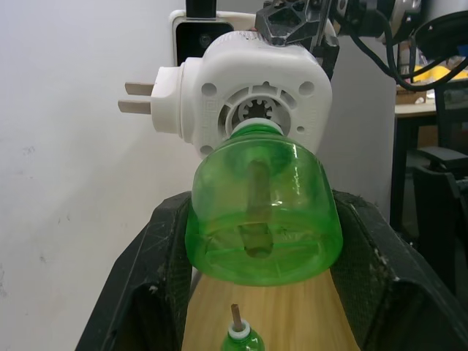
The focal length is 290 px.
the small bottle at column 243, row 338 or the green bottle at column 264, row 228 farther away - The small bottle
